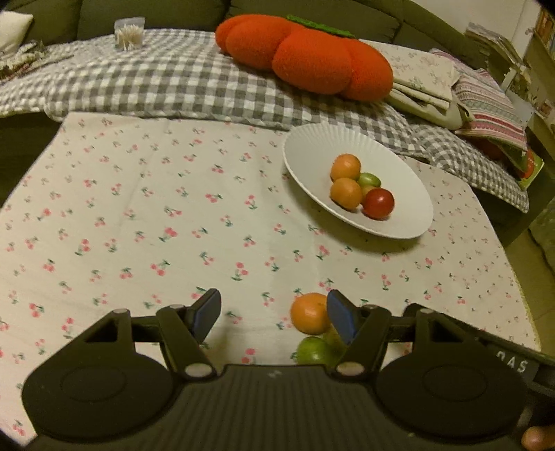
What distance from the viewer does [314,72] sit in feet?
1.082

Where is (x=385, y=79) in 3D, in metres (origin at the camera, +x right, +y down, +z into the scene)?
(0.198, -0.272, 0.368)

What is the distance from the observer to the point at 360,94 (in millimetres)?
378

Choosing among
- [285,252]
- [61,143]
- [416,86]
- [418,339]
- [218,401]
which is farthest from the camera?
[416,86]

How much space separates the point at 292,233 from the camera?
257 mm

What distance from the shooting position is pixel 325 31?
359mm

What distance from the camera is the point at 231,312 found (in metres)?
0.196

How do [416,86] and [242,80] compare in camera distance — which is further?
[416,86]

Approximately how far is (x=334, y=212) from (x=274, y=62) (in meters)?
0.265

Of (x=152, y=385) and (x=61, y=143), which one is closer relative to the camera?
(x=152, y=385)

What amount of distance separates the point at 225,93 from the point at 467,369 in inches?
15.98

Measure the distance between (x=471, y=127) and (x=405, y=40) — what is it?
1.489 feet

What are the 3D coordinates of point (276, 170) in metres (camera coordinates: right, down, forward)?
(0.003, -0.078, 0.317)

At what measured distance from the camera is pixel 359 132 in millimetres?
397

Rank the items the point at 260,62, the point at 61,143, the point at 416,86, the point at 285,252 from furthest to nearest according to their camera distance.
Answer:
the point at 416,86 → the point at 260,62 → the point at 61,143 → the point at 285,252

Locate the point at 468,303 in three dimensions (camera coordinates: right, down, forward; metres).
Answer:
(0.252, 0.091, 0.256)

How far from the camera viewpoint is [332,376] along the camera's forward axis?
0.193 feet

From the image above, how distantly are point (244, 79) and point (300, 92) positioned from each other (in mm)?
96

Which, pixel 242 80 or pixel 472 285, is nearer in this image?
pixel 472 285

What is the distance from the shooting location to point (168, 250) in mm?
216

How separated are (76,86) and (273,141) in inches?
13.88

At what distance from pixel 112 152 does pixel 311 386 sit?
340 millimetres

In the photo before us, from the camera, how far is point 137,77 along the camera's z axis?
0.307 meters
